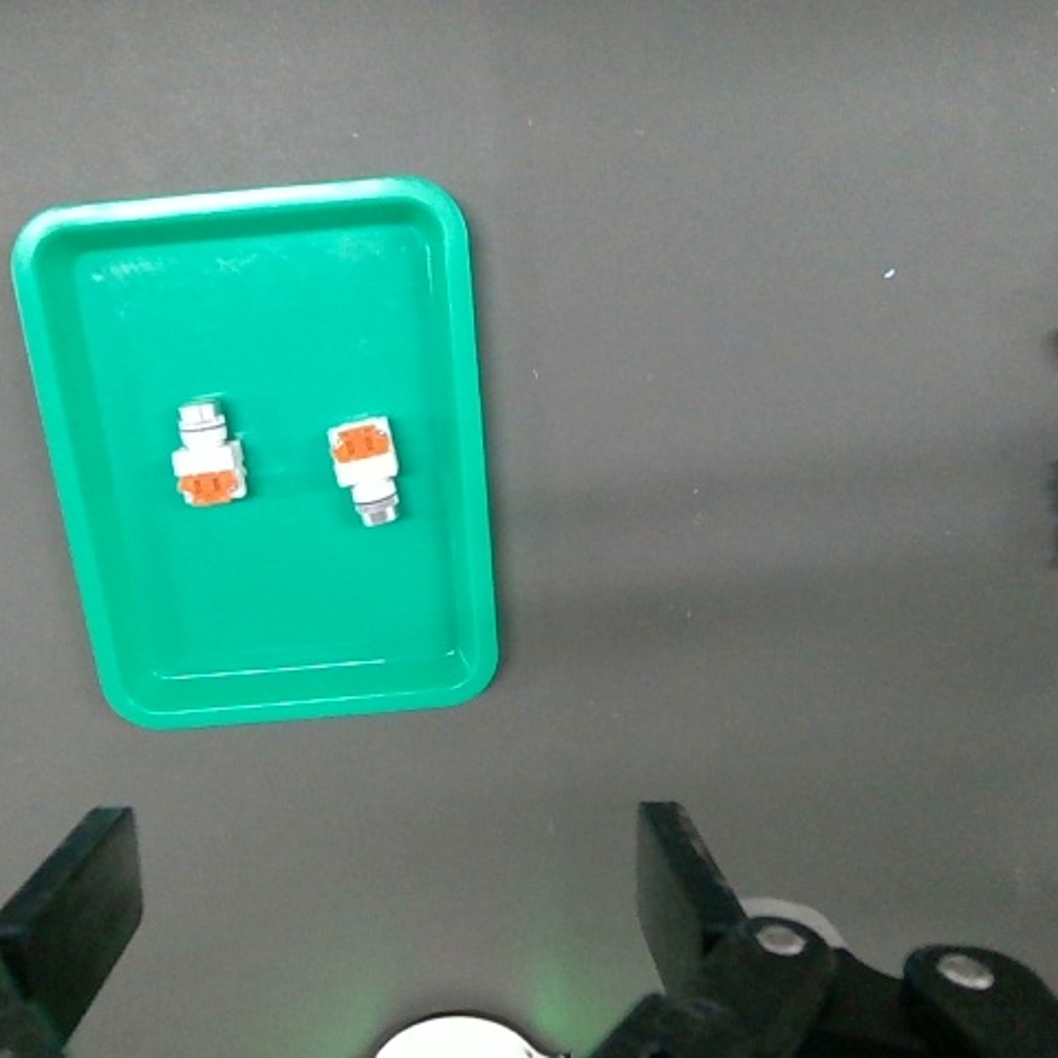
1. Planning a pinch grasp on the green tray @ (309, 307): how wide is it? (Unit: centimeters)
26.2 centimeters
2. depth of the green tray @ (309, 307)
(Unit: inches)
20.6 inches
